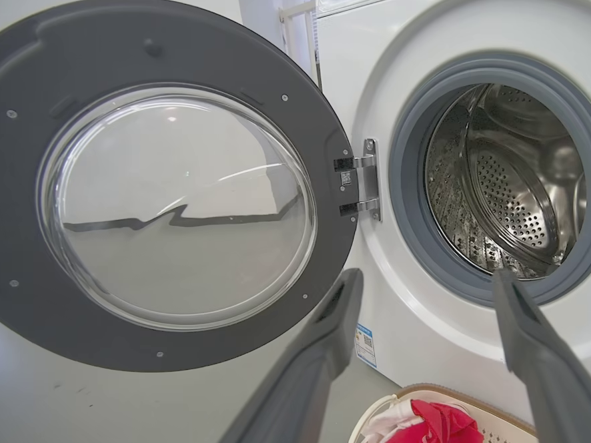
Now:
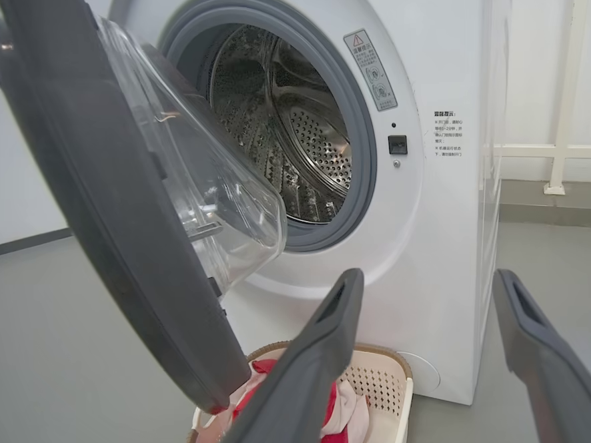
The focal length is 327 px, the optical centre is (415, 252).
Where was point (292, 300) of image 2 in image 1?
[456, 347]
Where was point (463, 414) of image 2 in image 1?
out of view
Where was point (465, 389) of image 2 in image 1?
out of view
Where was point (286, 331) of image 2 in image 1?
[438, 372]
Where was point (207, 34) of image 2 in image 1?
[459, 89]
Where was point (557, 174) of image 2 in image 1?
out of view
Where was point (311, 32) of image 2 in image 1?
[580, 102]
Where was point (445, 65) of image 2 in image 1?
out of view
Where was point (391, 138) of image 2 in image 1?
out of view
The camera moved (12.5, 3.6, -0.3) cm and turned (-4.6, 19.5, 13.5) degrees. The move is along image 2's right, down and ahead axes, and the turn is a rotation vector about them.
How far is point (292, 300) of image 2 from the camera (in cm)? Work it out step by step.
Match in image 1: (456, 347)
Lens distortion: small
Without the rotation = (456, 347) rotated by (4.6, -19.5, -13.5) degrees = (363, 321)
Disparity in x = 363 - 292 = 71 px
Pixels from centre = 363 - 415 = -52 px
Depth = (focal length · move right - pixels from centre · move ahead) / disparity = (327 · 12.5 - (-52) · (-0.3)) / 71 = (4087.5 - 15.6) / 71 = 4071.9 / 71 = 57.4 cm
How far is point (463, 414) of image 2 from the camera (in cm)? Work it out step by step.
Match in image 1: out of view, so can't triangulate
Depth by eye ≈ 60.8 cm
